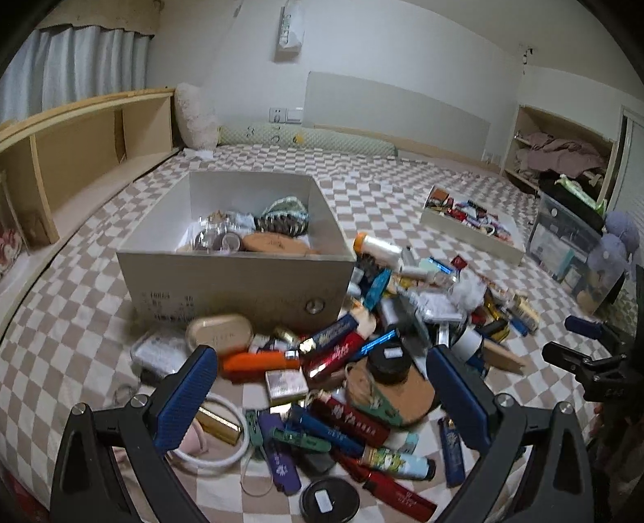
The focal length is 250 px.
Which is closer: the white box at x=236, y=277, the long pillow at x=306, y=138? -> The white box.
Camera-to-point at x=409, y=416 range? -> 198 mm from the camera.
Camera distance of the point at x=126, y=375? -> Its depth is about 194 mm.
Could you work out the distance between the long pillow at x=306, y=138 and the white box at x=236, y=277? -> About 1065 mm apart.
Which of the point at x=183, y=216 and the point at x=285, y=456 is the camera farther from? -> I think the point at x=183, y=216.
the point at x=409, y=282 or the point at x=211, y=120 nearer to camera -> The point at x=409, y=282 is closer to the camera.
